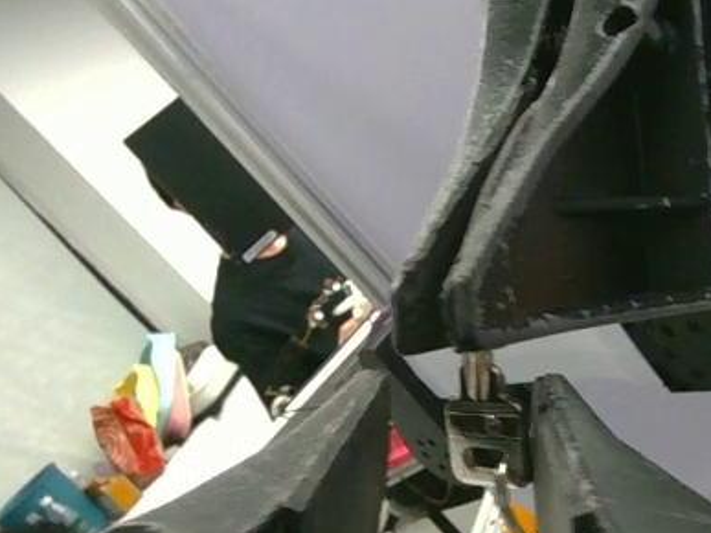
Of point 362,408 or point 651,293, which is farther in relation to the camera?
point 651,293

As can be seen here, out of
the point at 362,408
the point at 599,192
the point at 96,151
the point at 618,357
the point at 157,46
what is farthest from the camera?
the point at 96,151

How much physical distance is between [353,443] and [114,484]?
3052mm

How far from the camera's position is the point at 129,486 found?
9.732 ft

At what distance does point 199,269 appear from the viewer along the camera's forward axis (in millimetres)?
3493

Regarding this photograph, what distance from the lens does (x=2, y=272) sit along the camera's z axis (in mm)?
3381

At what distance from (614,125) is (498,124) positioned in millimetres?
29

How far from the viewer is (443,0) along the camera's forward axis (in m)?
0.680

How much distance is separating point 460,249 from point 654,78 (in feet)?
0.236

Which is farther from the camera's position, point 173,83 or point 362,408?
point 173,83

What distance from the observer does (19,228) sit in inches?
138.64

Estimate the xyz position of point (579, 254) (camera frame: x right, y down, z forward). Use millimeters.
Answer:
(45, -2, 157)

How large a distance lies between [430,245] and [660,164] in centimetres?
7.0

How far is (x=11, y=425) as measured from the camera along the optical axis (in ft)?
10.098

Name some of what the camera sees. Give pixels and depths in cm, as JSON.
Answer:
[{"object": "small silver key", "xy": [487, 434], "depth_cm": 14.2}]

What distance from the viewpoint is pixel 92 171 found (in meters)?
3.463

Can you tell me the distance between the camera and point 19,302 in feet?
10.971

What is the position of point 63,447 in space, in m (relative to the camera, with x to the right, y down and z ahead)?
(-1.048, 0.666, 3.119)
